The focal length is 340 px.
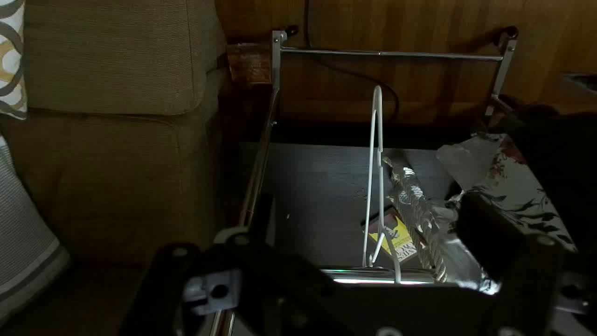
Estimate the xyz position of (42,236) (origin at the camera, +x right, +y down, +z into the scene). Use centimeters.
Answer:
(-77.3, 19.9, 102.3)

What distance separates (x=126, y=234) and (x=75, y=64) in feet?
1.62

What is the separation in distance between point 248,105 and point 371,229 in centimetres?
66.0

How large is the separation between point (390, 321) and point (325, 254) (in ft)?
3.05

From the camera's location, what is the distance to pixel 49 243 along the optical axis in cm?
104.9

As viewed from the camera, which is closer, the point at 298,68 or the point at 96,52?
the point at 96,52

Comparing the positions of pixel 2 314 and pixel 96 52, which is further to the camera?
pixel 2 314

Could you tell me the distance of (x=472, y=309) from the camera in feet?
0.29

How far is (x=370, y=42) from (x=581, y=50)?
0.64 meters

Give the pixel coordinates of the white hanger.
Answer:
[381,186]

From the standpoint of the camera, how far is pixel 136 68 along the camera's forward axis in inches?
29.26

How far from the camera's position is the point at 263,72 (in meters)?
1.22

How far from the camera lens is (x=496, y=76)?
1.00 m

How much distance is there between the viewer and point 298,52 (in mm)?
1132

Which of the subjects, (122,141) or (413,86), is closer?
(122,141)

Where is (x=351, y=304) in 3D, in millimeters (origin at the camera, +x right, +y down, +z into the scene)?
(12, 31, 78)

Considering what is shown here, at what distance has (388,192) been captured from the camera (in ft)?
2.79

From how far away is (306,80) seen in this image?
1180 mm
